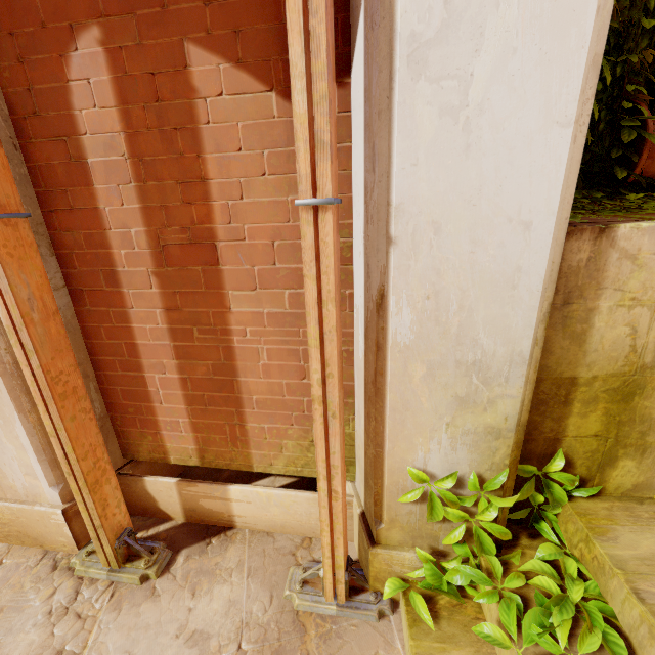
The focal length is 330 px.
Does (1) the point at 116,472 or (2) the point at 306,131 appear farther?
(1) the point at 116,472

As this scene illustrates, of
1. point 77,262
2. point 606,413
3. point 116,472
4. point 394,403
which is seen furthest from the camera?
point 116,472

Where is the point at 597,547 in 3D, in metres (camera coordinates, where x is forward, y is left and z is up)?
(1.54, -1.27, -1.03)

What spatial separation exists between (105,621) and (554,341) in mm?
2889

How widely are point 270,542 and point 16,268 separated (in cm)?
222

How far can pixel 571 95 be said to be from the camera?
1.03 meters

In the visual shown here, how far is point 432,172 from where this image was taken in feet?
3.84

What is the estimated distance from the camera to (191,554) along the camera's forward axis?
226 cm

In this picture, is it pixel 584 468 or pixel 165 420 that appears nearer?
pixel 584 468

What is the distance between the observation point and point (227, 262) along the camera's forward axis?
182 centimetres

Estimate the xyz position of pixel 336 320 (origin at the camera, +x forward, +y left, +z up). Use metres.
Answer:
(1.31, -0.03, 0.03)

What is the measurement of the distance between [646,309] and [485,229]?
888 mm

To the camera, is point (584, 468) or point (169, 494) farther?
point (169, 494)

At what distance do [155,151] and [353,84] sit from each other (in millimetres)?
1035

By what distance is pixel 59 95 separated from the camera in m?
1.64

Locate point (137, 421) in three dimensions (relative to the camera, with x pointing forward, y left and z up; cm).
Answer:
(235, 136, -67)

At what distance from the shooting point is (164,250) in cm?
185

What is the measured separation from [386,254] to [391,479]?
114 cm

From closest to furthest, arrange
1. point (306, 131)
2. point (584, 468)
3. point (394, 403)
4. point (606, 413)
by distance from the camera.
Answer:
1. point (306, 131)
2. point (394, 403)
3. point (606, 413)
4. point (584, 468)

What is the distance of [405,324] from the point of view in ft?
4.54

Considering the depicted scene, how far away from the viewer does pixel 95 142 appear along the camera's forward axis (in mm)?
1695

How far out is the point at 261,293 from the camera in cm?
185

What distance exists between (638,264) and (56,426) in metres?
2.89
